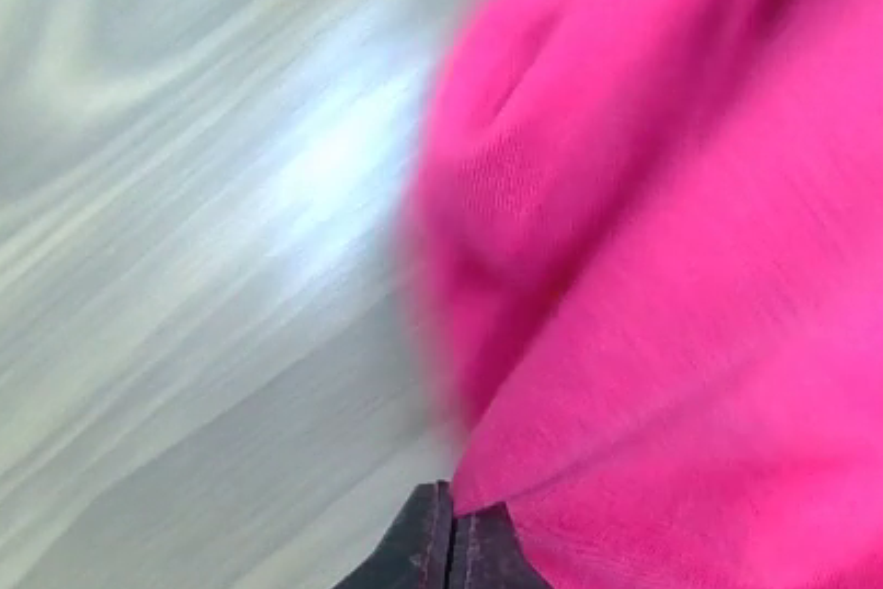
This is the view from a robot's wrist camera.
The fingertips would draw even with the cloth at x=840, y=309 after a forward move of 23mm.
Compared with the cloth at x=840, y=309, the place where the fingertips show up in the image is lower.
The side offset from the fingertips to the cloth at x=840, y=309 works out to 65mm right.
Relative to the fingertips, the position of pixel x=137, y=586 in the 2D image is lower.
